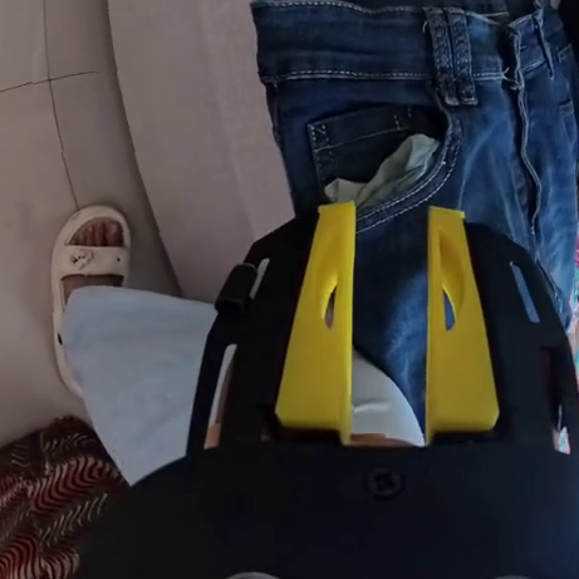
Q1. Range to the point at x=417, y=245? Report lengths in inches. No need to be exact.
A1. Roughly 8 in.

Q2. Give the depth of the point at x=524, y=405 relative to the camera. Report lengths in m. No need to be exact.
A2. It's 0.06 m away.

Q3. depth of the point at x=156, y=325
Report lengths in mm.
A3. Roughly 341 mm from the viewpoint.

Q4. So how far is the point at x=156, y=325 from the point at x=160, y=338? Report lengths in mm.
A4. 26 mm or so.

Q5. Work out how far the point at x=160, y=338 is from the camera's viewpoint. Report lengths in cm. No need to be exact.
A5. It's about 32 cm away.

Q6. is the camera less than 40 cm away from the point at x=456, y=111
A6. yes

